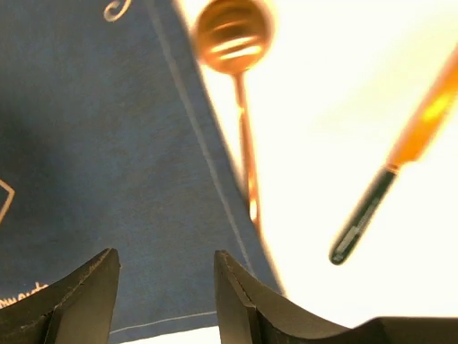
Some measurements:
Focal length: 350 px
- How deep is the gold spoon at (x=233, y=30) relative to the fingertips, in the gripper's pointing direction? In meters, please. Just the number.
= 0.149
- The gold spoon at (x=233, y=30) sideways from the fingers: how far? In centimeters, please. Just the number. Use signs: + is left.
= -4.0
